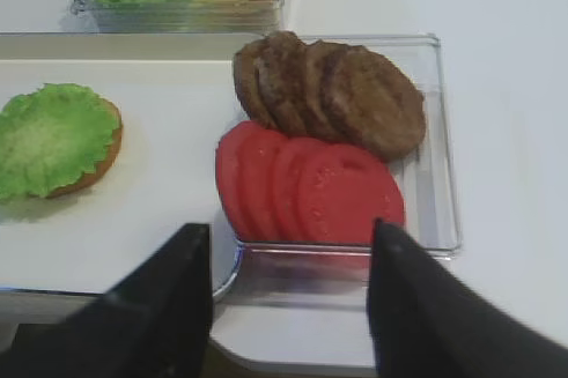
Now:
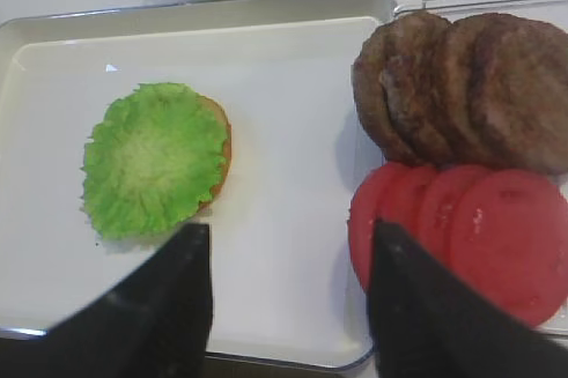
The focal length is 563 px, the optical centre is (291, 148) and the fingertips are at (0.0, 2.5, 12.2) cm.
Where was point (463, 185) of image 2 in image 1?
[312, 151]
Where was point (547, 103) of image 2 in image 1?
[379, 105]
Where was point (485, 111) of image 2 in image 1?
[332, 95]
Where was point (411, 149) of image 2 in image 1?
[274, 121]
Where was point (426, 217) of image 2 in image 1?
[279, 165]
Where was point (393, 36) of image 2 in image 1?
[267, 38]
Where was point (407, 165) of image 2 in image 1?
[267, 129]
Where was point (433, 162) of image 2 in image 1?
[290, 137]
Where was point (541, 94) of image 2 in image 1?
[375, 98]
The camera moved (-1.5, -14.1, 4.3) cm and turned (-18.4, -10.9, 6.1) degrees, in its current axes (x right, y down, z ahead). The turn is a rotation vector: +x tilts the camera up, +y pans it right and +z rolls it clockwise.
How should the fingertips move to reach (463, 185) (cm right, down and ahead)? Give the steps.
Same point in image 1: (312, 151)
Lens distortion: small
Corrected for the turn = (312, 151) rotated by (18.4, 10.9, -6.1) degrees = (416, -47)
Disparity in y = -47 - 185 = -232 px
Pixels from centre = -47 - 148 = -195 px
Depth = (focal length × move down - pixels from centre × move ahead) / disparity = (563 × (-14.1) - (-195) × 4.3) / (-232) = (-7938.3 - (-838.5)) / (-232) = -7099.8 / (-232) = 30.6 cm
Right of the camera = (x - centre x) × depth / focal length = (463 - 291) × 30.6 / 563 = 9.3 cm
Down from the camera = (y - centre y) × depth / focal length = (185 - 148) × 30.6 / 563 = 2.0 cm
From the fingertips = (right, down, depth) - fingertips = (9.3, 2.0, 30.6) - (0.0, 2.5, 12.2) = (9.3, -0.5, 18.4) cm
Between the fingers? no
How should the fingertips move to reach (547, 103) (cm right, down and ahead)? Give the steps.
Same point in image 1: (379, 105)
Lens distortion: small
Corrected for the turn = (379, 105) rotated by (18.4, 10.9, -6.1) degrees = (491, -113)
Disparity in y = -113 - 103 = -216 px
Pixels from centre = -113 - 148 = -261 px
Depth = (focal length × move down - pixels from centre × move ahead) / disparity = (563 × (-14.1) - (-261) × 4.3) / (-216) = (-7938.3 - (-1122.3)) / (-216) = -6816 / (-216) = 31.6 cm
Right of the camera ≈ 14.2 cm
Down from the camera ≈ -2.5 cm
From the fingertips = (right, down, depth) - fingertips = (14.2, -2.5, 31.6) - (0.0, 2.5, 12.2) = (14.2, -5.0, 19.4) cm
Between the fingers? no
